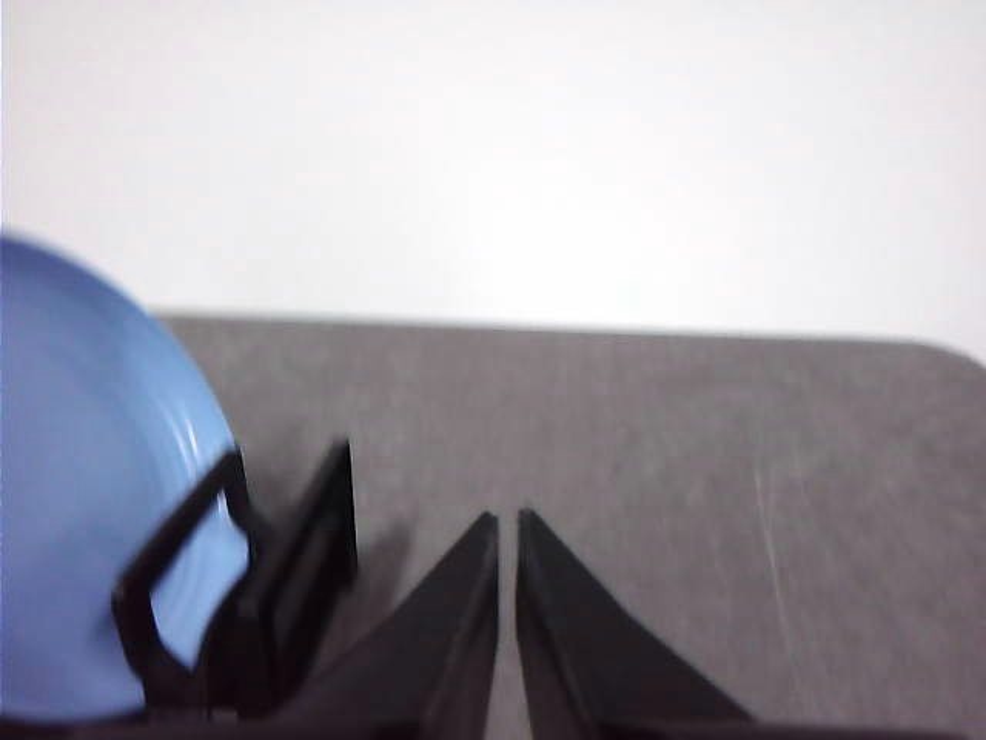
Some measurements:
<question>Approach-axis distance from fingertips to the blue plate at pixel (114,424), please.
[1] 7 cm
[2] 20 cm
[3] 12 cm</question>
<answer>[2]</answer>
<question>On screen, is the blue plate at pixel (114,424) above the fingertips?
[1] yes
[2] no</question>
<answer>[1]</answer>
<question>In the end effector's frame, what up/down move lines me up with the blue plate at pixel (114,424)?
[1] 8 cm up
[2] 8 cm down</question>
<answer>[2]</answer>
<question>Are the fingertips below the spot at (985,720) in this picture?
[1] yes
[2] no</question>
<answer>[2]</answer>
